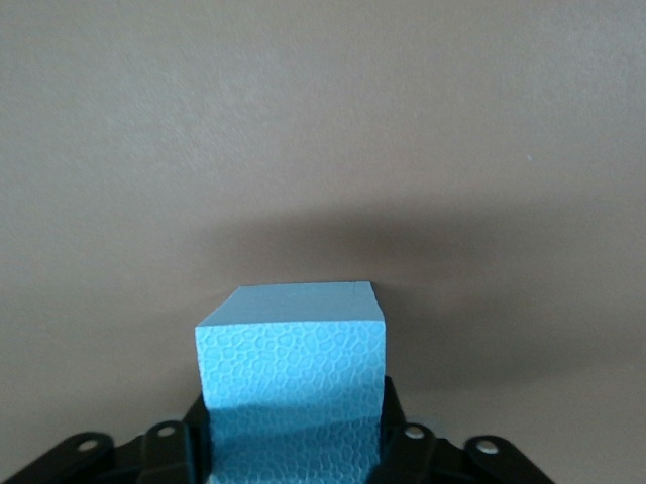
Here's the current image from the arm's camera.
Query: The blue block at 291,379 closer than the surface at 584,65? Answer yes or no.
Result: yes
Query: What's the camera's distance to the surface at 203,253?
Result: about 6.6 inches
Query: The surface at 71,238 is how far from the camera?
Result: about 6.4 inches
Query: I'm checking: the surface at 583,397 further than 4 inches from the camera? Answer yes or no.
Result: yes
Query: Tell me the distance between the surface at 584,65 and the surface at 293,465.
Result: about 7.6 inches
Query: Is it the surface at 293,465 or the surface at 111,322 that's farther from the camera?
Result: the surface at 111,322
